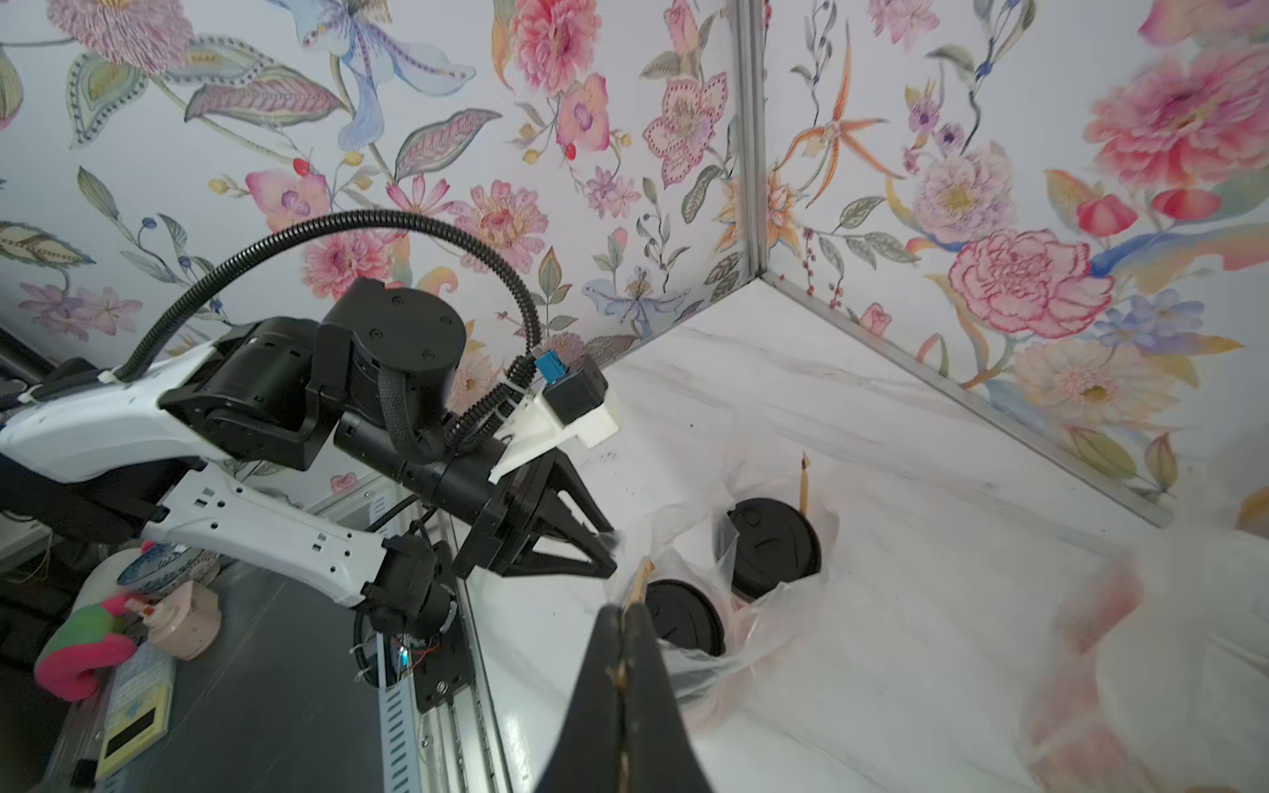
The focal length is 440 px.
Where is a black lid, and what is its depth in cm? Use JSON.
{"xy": [777, 546], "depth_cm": 36.7}
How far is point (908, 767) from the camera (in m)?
0.40
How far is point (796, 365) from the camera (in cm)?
73.3
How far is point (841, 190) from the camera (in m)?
0.70
